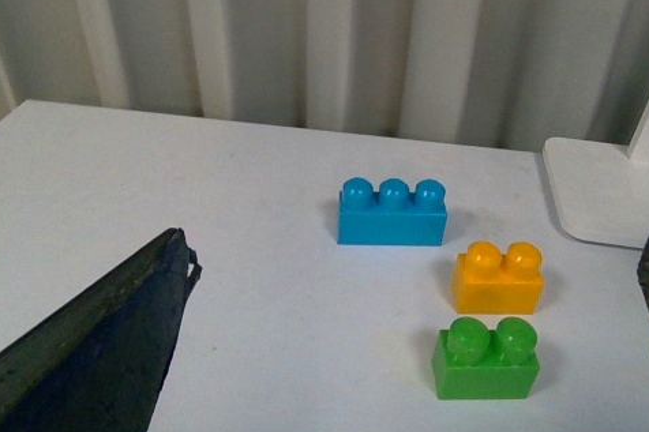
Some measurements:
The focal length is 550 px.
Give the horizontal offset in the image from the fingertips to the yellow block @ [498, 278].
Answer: right 100 mm
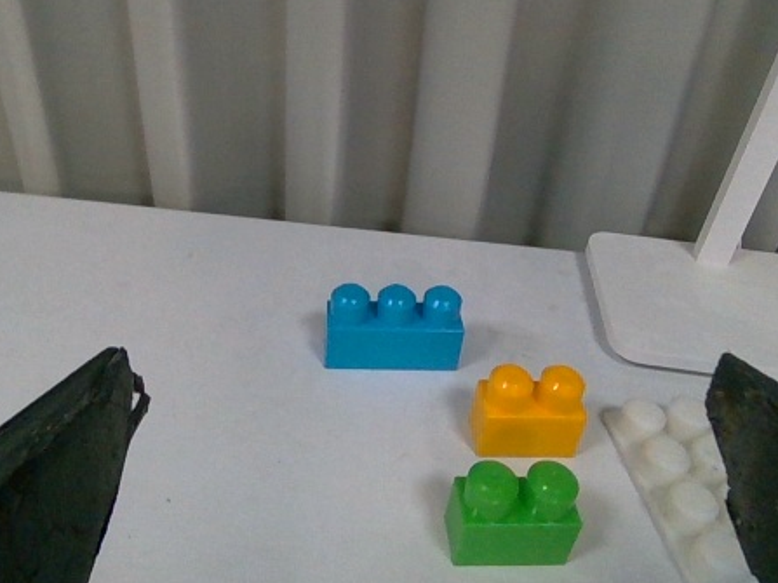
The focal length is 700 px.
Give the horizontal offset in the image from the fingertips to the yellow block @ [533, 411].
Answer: right 103 mm
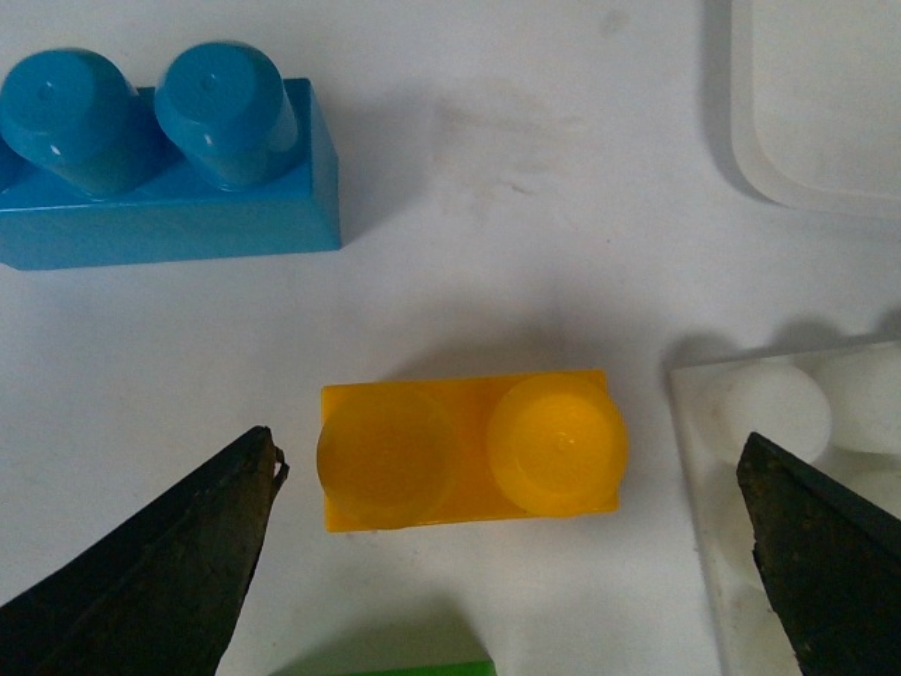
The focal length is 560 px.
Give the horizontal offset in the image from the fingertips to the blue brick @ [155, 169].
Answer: left 76 mm
